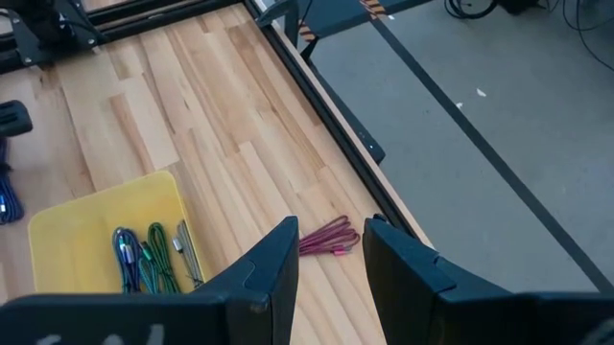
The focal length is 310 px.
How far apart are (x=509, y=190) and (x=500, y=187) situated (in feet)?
0.152

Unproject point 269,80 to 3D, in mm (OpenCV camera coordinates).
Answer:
(-67, -181, 600)

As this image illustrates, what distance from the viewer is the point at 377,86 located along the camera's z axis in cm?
167.5

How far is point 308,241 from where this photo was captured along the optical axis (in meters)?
0.474

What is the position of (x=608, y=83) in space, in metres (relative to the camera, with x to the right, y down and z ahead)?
(1.772, -0.528, 1.795)

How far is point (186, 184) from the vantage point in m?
0.503

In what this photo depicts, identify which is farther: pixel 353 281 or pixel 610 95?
pixel 610 95

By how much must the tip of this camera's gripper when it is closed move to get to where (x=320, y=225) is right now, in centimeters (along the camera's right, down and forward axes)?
(1.6, 6.2, 38.1)

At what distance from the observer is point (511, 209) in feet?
4.690

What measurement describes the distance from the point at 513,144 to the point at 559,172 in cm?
25.1

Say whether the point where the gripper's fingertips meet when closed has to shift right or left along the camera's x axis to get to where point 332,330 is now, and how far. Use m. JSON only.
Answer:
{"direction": "right", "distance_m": 0.029}

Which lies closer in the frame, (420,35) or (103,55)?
(103,55)

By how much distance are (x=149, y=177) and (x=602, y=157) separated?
6.868 ft

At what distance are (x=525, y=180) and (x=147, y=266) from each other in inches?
66.11

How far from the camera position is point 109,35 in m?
0.608

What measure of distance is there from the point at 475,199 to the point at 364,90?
30.35 inches

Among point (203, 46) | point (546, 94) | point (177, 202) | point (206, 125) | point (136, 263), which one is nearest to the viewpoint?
point (136, 263)

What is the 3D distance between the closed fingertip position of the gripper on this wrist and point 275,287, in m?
0.051

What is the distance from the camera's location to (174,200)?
48.7 centimetres

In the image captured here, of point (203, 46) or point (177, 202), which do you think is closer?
point (177, 202)

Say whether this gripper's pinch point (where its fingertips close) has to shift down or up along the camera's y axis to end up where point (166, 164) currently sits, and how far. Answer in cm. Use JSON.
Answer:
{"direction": "up", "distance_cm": 3.6}

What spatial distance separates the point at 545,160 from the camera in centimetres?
155.3

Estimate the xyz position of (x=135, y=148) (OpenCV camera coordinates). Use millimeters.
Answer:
(-284, -45, 523)

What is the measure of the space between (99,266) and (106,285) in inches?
1.16

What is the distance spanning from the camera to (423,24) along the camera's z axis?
6.237 feet

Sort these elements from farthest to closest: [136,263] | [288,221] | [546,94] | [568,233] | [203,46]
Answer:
[546,94]
[568,233]
[203,46]
[136,263]
[288,221]

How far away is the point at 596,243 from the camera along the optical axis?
1389mm
